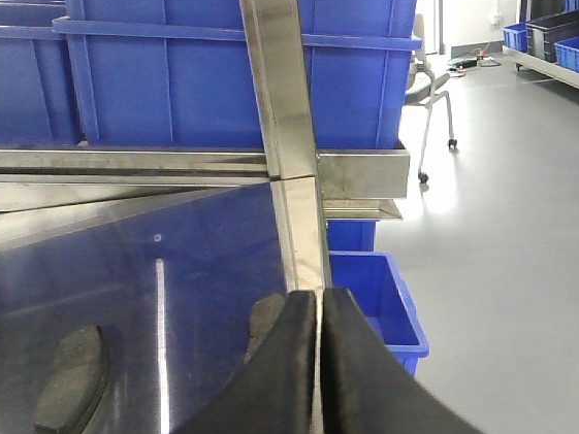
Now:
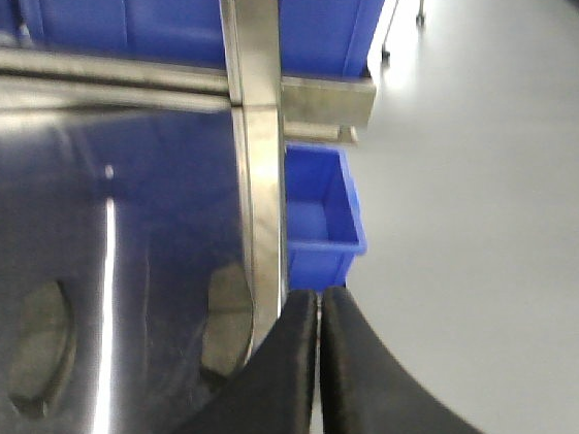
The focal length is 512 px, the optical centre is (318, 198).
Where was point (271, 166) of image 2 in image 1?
[312, 219]
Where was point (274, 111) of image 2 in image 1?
[311, 178]
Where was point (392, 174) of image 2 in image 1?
[448, 286]
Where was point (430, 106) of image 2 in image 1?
[476, 218]
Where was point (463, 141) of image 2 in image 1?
[518, 247]
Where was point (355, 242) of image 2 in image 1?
[415, 344]
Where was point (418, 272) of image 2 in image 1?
[494, 386]
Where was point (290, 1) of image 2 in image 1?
[319, 84]
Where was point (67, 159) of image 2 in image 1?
[114, 231]
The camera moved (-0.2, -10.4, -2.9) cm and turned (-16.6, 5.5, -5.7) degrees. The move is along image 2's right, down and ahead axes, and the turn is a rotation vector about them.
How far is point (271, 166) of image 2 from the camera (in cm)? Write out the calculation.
Match in image 1: (312, 219)
Lens distortion: small
Corrected for the turn = (312, 219) rotated by (16.6, -5.5, 5.7) degrees = (267, 64)
Shift in y = 64 - 166 = -102 px
Pixels from centre = 64 - 198 = -134 px
Depth = (focal length * move down - pixels from centre * move ahead) / shift = (512 * (-10.4) - (-134) * (-2.9)) / (-102) = (-5324.8 - 388.6) / (-102) = -5713.4 / (-102) = 56.0 cm
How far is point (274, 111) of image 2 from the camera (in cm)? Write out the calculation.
Match in image 1: (311, 178)
Lens distortion: small
Corrected for the turn = (311, 178) rotated by (16.6, -5.5, 5.7) degrees = (269, 20)
Shift in y = 20 - 111 = -91 px
Pixels from centre = 20 - 198 = -178 px
Depth = (focal length * move down - pixels from centre * move ahead) / shift = (512 * (-10.4) - (-178) * (-2.9)) / (-91) = (-5324.8 - 516.2) / (-91) = -5841 / (-91) = 64.2 cm
